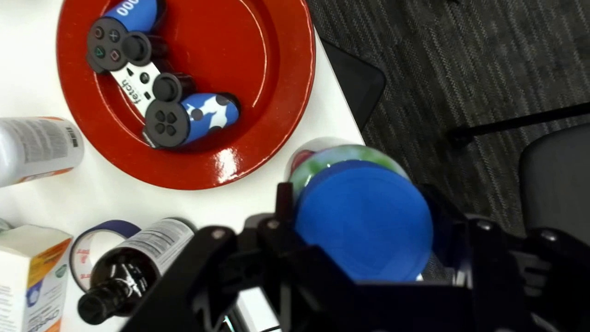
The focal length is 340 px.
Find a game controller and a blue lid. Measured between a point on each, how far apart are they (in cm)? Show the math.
Game controller: at (185, 114), depth ≈ 29.9 cm
Blue lid: at (363, 212), depth ≈ 14.0 cm
Offset across the image ≈ 14.2 cm
Depth offset = 29.9 - 14.0 = 15.9 cm
Straight-line distance = sqrt(offset across the image^2 + depth offset^2) = sqrt(14.2^2 + 15.9^2) = 21.3 cm
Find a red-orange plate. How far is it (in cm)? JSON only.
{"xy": [240, 40], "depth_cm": 33.0}
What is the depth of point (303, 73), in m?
0.31
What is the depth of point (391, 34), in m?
1.05
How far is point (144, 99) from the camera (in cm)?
31.1
